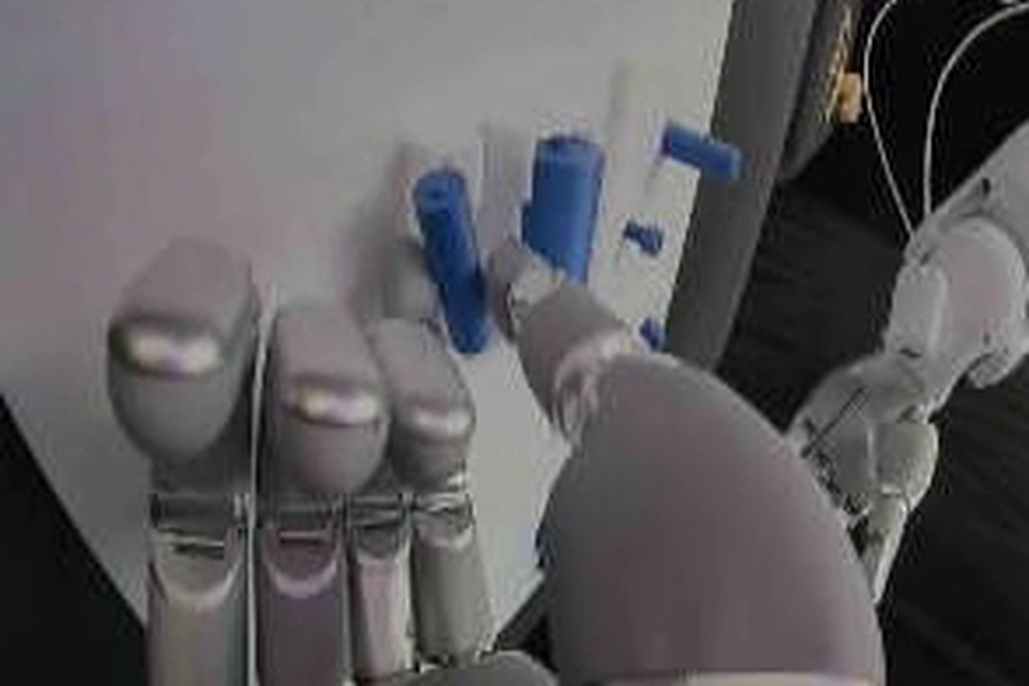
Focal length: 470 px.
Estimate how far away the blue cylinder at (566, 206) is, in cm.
16.1
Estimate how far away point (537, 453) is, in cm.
27.8
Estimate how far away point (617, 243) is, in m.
0.25
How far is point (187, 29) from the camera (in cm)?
7.4
